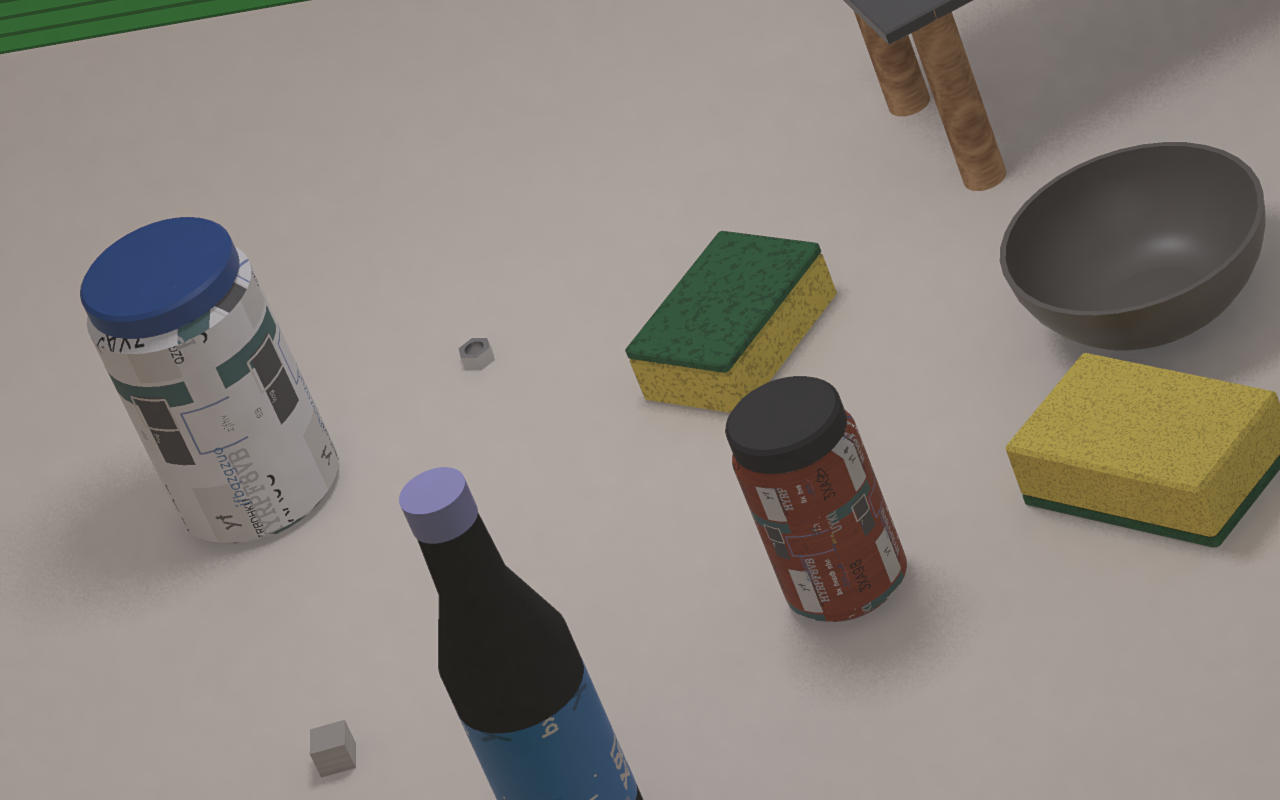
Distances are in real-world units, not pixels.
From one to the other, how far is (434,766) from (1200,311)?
1.392ft

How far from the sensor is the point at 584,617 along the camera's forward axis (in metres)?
2.446

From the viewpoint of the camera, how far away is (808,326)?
100.90 inches

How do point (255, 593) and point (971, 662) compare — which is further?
point (255, 593)

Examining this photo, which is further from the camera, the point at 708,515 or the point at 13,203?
the point at 13,203

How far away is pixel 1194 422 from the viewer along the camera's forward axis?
2.353m

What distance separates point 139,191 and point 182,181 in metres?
0.026

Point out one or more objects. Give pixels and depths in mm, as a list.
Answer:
- jar (815, 499): 2330 mm
- block (332, 748): 2405 mm

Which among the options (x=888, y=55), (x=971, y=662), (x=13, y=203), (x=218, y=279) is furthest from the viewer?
(x=13, y=203)

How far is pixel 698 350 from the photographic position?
2524mm

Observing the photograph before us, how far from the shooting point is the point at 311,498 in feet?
8.437

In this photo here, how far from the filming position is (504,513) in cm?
253.0

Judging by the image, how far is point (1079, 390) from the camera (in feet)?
7.870

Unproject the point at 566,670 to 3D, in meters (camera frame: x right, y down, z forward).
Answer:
(-0.032, 0.118, 2.212)

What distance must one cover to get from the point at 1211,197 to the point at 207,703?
1.813ft

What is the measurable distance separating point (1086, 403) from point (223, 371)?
434 mm

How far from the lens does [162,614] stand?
255.5 cm

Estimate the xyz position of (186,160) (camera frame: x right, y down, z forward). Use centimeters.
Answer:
(-25.7, -13.6, 287.7)
